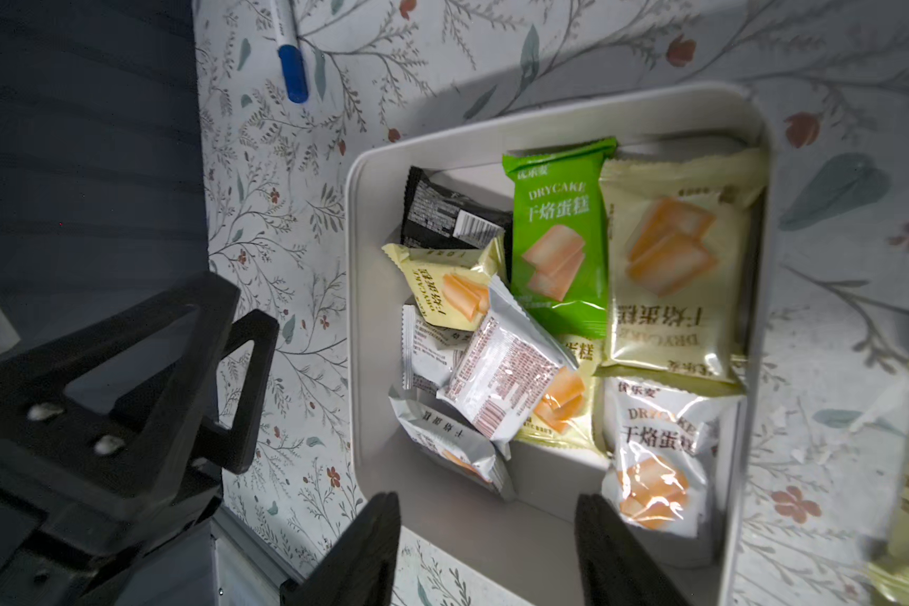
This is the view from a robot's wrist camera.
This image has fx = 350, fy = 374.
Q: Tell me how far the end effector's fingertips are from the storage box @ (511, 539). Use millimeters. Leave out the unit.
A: 110
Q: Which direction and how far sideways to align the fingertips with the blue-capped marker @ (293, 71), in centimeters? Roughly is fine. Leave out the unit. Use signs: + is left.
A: +16
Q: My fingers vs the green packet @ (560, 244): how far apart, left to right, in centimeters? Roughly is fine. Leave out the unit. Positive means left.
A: -3
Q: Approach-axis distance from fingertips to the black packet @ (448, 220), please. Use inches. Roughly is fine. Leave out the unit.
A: 5
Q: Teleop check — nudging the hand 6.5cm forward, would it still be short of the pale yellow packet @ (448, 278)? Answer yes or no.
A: Yes.
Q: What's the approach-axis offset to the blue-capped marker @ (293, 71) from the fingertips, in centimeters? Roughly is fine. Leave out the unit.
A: 28
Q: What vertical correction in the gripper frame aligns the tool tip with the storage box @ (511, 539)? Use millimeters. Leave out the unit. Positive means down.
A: +96
